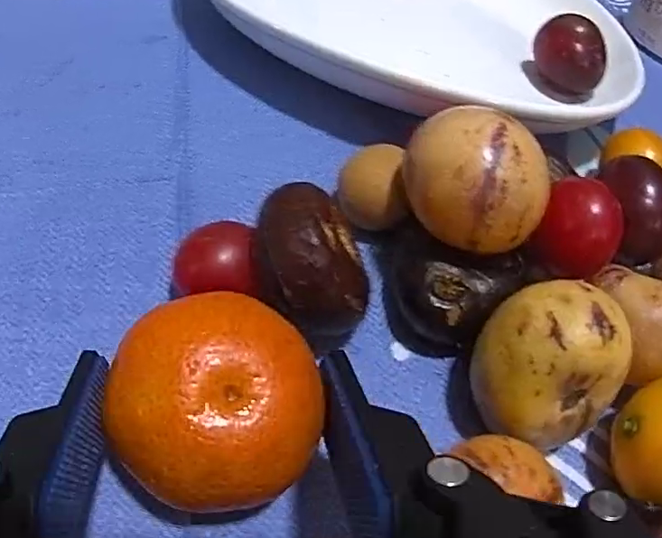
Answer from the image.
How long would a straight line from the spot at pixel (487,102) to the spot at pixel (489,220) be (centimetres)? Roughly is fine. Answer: 6 centimetres.
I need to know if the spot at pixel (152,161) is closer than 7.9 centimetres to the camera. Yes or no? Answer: No.
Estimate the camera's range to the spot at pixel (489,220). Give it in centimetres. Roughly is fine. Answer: 14 centimetres.
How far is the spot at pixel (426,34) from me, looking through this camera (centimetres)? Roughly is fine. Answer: 27 centimetres.
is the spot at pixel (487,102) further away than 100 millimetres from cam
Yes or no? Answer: Yes.
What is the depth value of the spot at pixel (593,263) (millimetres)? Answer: 155 millimetres.
